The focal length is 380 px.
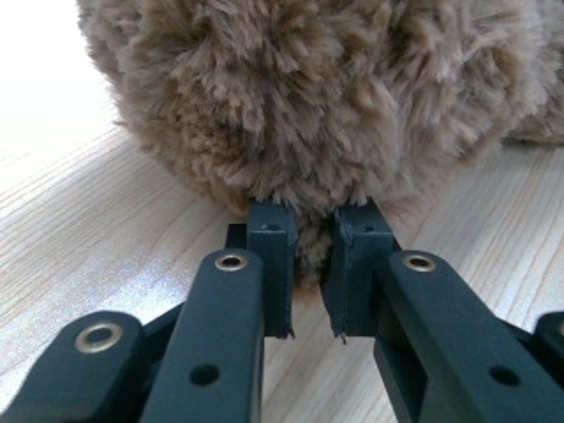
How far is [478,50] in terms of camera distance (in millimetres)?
84

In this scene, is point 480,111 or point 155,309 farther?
point 155,309

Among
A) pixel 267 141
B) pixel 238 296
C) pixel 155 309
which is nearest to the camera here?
pixel 238 296

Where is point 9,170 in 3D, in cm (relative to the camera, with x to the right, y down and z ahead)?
(-10.4, -1.6, 14.5)

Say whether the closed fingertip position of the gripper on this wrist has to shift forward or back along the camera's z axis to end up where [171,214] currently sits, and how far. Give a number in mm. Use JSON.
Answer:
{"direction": "forward", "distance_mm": 32}

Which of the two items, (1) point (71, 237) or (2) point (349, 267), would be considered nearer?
(2) point (349, 267)

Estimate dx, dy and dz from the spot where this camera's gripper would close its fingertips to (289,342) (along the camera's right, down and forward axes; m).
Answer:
(-0.006, 0.041, 0.013)

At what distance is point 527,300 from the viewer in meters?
0.143

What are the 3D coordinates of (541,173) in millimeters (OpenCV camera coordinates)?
(121, -18, 177)

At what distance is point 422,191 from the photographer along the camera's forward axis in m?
0.107

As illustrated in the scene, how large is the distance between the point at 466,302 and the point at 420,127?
4.3 cm

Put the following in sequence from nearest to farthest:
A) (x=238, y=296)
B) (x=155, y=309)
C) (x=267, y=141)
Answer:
(x=238, y=296)
(x=267, y=141)
(x=155, y=309)

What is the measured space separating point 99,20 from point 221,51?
1.40 inches

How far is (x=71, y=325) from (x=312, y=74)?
6.5 centimetres

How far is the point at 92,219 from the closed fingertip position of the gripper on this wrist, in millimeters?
82

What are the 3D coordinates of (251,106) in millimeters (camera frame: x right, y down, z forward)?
(-7, -23, 84)

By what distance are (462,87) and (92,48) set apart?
0.301 ft

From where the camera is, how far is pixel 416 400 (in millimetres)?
66

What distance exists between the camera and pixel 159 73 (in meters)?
0.088

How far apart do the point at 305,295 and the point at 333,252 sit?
0.033 metres

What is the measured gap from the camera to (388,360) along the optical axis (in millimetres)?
74

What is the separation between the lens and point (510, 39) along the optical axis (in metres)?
0.084

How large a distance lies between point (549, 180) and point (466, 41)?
0.127 meters

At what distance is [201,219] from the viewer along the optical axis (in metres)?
0.144

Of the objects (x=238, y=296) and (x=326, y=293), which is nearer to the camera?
(x=238, y=296)

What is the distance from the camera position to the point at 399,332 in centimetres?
7.4

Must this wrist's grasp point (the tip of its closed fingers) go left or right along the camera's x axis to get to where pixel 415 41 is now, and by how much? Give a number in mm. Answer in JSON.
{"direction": "right", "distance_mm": 19}
